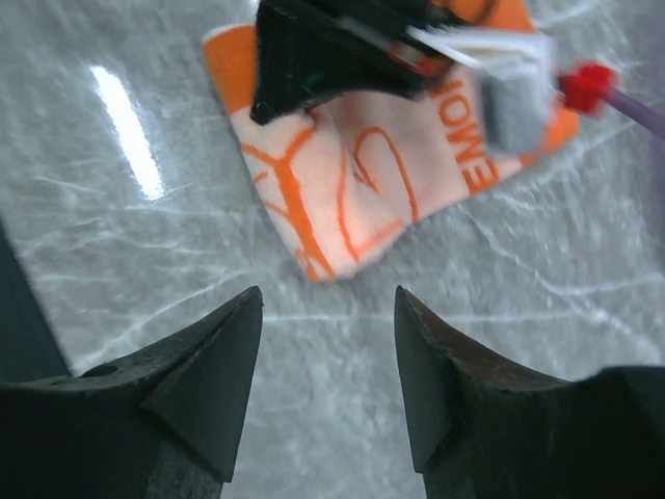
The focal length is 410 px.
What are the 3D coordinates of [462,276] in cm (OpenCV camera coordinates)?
(10.5, 2.5, 35.0)

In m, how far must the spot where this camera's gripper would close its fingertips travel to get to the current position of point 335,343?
0.198

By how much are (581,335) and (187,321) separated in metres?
0.348

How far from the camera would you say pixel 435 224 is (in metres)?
0.341

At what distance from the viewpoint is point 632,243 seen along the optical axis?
37.4 centimetres

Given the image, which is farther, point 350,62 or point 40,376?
point 40,376

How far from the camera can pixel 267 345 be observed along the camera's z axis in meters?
0.328

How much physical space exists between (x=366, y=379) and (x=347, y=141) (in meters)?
0.196

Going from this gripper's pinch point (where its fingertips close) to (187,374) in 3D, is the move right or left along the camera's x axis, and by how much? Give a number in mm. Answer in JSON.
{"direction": "left", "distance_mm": 25}

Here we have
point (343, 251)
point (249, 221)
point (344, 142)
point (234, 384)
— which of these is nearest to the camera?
point (234, 384)

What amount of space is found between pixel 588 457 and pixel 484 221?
1.078 ft

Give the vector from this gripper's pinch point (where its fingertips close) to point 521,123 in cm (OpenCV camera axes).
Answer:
(8.5, -7.3, 2.9)

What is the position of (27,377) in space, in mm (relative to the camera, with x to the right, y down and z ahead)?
(-232, 97, 299)

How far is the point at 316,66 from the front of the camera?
0.227 m

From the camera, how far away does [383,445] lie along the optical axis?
1.162ft

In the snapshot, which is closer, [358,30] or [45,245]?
[358,30]

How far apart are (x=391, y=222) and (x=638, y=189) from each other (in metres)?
0.261

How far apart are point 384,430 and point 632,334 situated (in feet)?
0.832

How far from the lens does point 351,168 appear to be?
0.906 ft

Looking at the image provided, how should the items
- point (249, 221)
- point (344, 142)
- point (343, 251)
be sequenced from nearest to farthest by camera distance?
1. point (343, 251)
2. point (344, 142)
3. point (249, 221)

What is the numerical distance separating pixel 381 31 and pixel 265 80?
0.091 meters

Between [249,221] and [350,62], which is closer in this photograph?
[350,62]

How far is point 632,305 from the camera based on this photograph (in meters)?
0.381

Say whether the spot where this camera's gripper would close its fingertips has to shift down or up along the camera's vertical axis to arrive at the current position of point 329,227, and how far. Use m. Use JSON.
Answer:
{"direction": "up", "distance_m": 0.031}

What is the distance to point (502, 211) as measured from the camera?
0.350m

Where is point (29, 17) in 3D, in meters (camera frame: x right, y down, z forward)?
(-0.214, -0.158, 0.278)

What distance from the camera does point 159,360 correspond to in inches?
3.25
